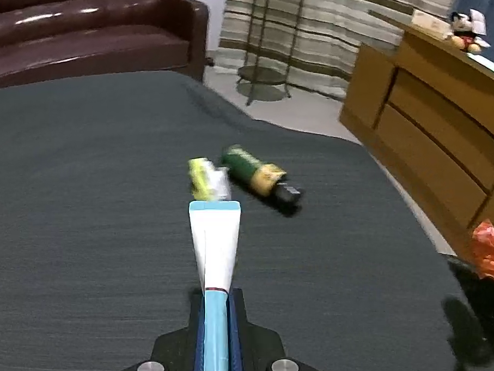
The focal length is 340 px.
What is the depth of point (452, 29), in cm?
92.8
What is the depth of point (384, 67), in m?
1.215
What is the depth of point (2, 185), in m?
0.224
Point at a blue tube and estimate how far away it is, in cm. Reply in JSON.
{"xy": [215, 348], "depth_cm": 10.1}
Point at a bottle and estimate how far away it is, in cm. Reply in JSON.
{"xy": [264, 178], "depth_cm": 23.4}
